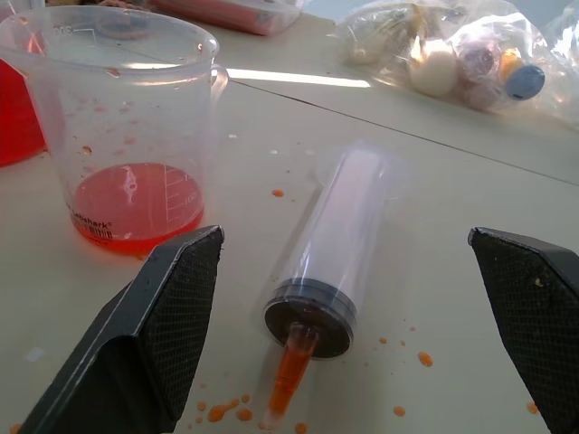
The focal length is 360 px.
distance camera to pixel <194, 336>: 7.7 centimetres
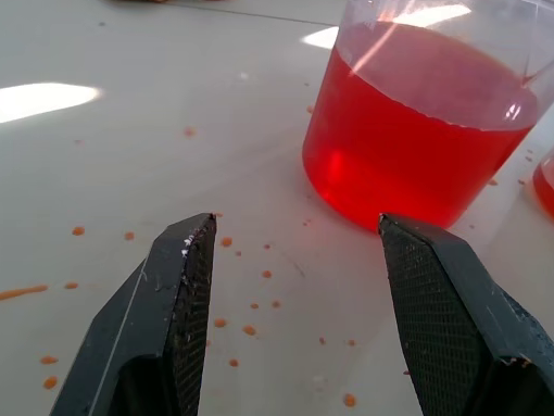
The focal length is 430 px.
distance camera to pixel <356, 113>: 16.7 centimetres
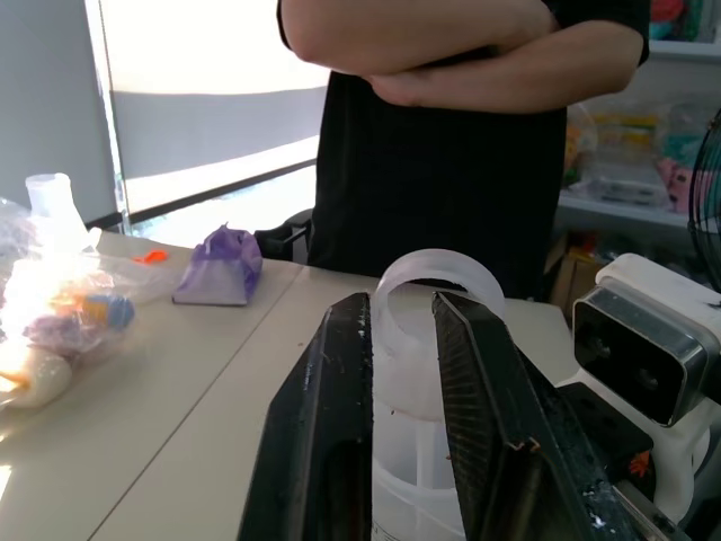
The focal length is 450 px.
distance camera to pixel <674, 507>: 16.9 centimetres
